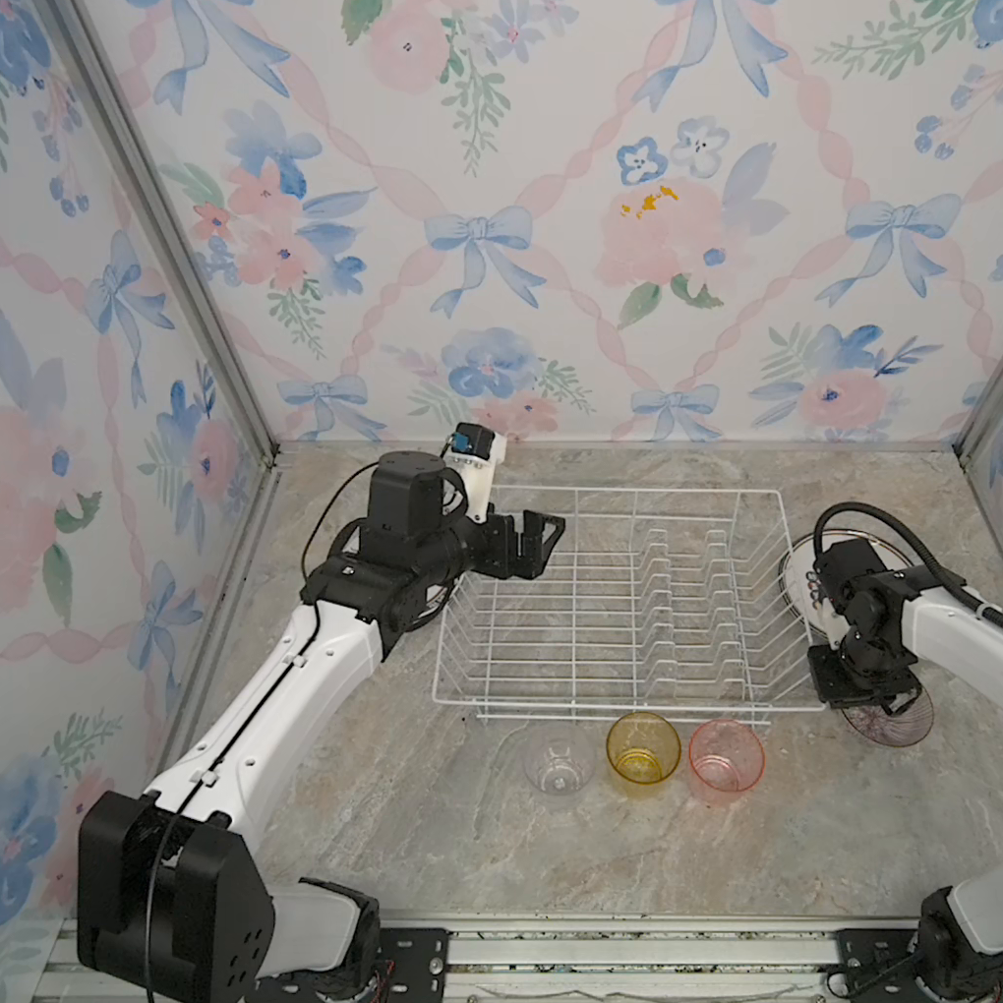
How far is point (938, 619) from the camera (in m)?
0.61
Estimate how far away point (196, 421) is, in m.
1.07
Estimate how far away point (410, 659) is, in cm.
98.1
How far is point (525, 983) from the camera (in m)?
0.75
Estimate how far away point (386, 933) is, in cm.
77.2
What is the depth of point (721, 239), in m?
0.99
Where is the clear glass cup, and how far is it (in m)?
(498, 661), 0.971 m
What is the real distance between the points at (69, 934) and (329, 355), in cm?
79.4
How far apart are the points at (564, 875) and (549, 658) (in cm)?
27.1
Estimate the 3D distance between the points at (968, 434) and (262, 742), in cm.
118.5
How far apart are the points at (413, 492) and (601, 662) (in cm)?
46.3
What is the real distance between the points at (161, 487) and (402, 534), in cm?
54.6
